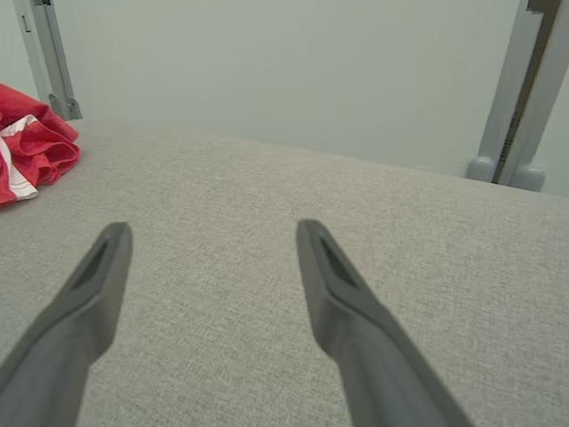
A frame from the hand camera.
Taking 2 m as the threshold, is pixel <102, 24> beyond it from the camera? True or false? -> False.
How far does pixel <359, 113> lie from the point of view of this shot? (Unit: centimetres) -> Approximately 80.2 cm.
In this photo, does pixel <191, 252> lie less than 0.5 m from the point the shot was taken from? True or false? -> True.
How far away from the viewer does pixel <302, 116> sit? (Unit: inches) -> Approximately 33.3 in.
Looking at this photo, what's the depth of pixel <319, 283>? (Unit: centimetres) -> Approximately 9.2 cm.
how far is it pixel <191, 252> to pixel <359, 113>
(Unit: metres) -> Approximately 0.580 m.
